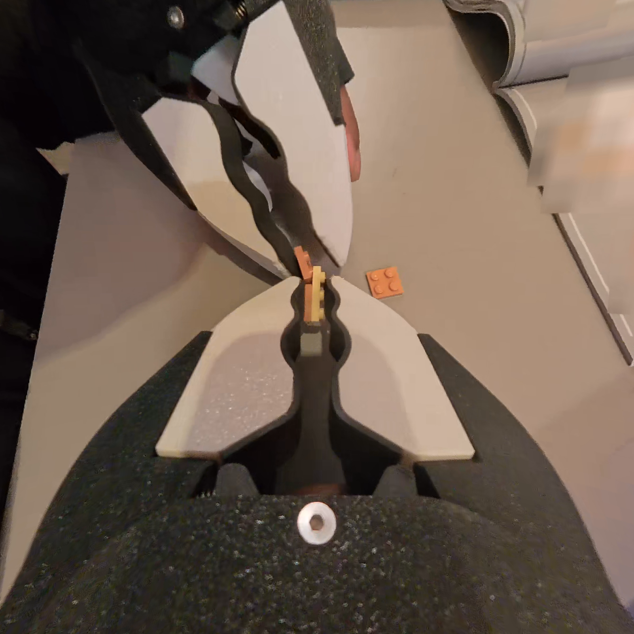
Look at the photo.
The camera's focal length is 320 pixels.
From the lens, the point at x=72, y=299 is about 7.5 inches away.
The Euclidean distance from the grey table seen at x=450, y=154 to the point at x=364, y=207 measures 2.7 inches.
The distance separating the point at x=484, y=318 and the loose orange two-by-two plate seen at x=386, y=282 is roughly 2.0 inches.
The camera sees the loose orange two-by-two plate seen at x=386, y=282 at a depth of 6.7 inches.
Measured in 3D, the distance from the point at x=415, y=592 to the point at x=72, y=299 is 8.7 inches.
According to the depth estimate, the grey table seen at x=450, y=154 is 7.9 inches from the camera.
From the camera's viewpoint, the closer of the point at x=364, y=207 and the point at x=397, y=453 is the point at x=397, y=453.
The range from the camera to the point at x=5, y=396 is 6.3 inches.
